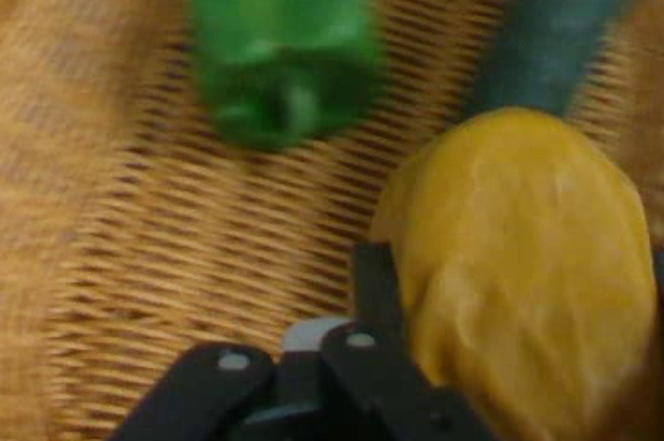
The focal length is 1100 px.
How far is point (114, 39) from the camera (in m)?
0.412
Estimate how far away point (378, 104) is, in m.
0.406
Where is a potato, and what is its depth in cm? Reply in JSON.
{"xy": [528, 288], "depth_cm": 15.9}
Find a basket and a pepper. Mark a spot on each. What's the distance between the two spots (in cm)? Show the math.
Basket: at (20, 268), depth ≈ 37.7 cm
Pepper: at (281, 15), depth ≈ 35.4 cm
Gap in the image plane ≈ 12.3 cm
Depth gap = 37.7 - 35.4 = 2.3 cm
Distance = √(gap in the image plane² + depth gap²) = √(12.3² + 2.3²) = 12.5 cm
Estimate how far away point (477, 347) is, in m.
0.153
